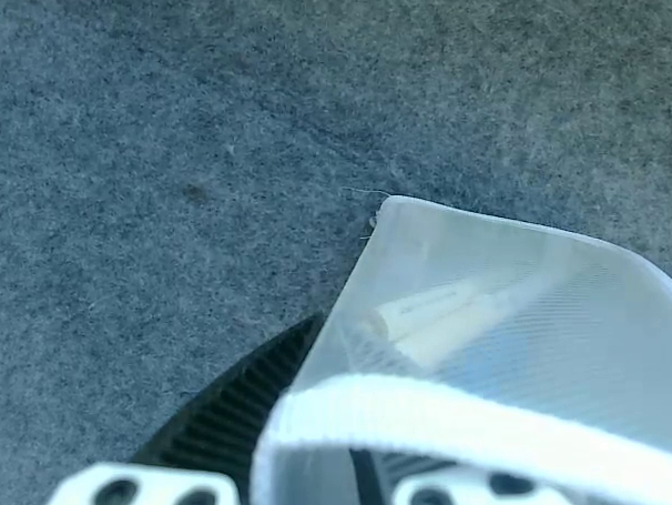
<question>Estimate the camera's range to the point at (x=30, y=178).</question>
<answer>About 0.234 meters</answer>
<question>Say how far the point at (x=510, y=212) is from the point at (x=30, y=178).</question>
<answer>About 0.223 meters</answer>
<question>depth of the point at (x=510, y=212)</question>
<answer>About 0.231 meters</answer>
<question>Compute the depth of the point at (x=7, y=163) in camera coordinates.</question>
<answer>About 0.235 meters</answer>
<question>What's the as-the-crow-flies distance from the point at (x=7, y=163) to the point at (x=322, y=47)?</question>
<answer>About 0.155 meters</answer>
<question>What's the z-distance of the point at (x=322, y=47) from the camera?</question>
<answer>About 0.231 meters</answer>
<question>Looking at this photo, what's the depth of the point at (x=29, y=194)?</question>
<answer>About 0.235 meters</answer>
